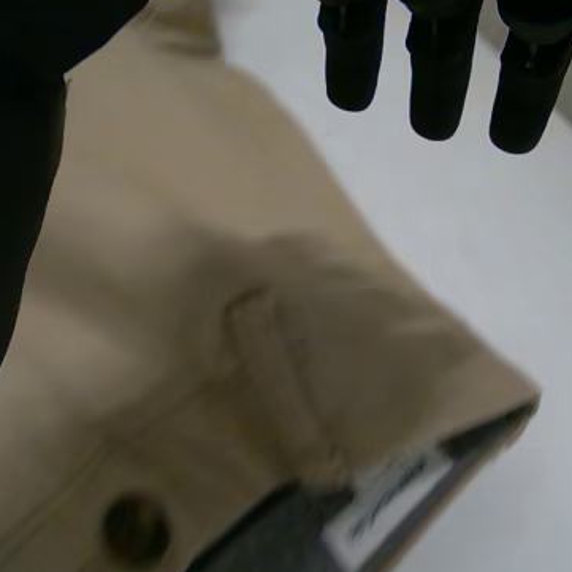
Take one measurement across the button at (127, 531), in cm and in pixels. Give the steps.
Actual size ≈ 1.8 cm
Endpoints: (102, 531), (170, 531)
Size in pixels = 170 − 102 = 68 px
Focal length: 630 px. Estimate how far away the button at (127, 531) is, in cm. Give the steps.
Depth = focal length × actual size / size in pixels = 630 × 1.8 / 68 = 16.7 cm
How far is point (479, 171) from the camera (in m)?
0.44
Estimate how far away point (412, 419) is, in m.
0.20
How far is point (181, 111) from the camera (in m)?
0.28
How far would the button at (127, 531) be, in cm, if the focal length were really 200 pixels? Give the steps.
Depth = focal length × actual size / size in pixels = 200 × 1.8 / 68 = 5.3 cm
